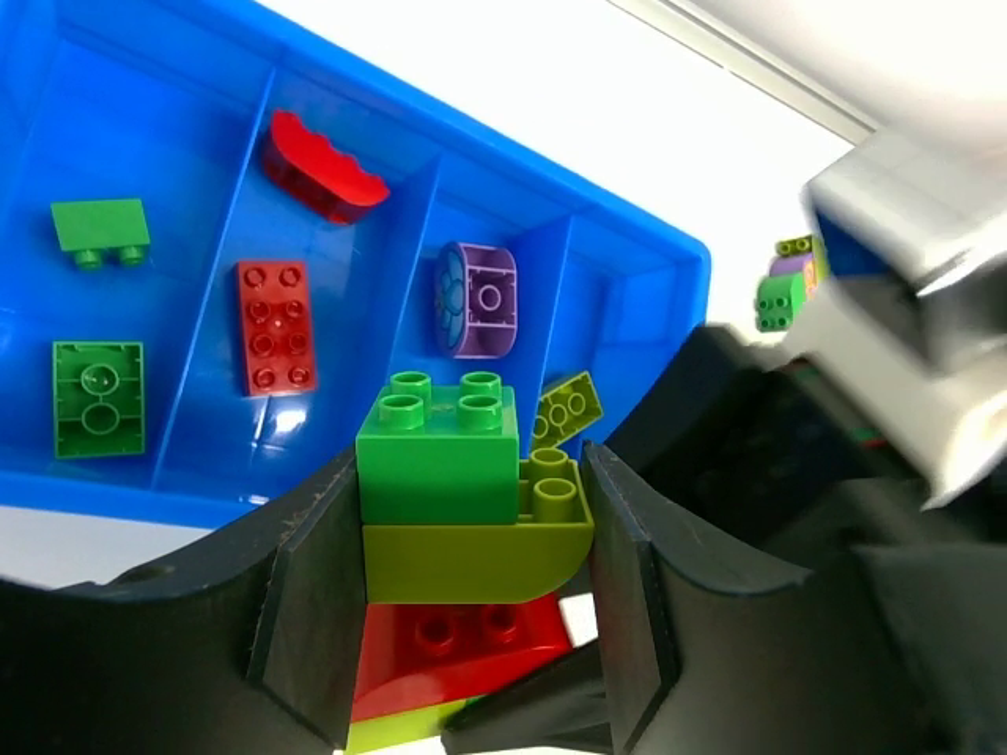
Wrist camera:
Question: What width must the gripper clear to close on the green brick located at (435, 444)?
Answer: ~0.032 meters.

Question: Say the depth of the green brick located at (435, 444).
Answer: ~0.120 meters.

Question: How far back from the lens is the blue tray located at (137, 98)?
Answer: ~0.281 meters.

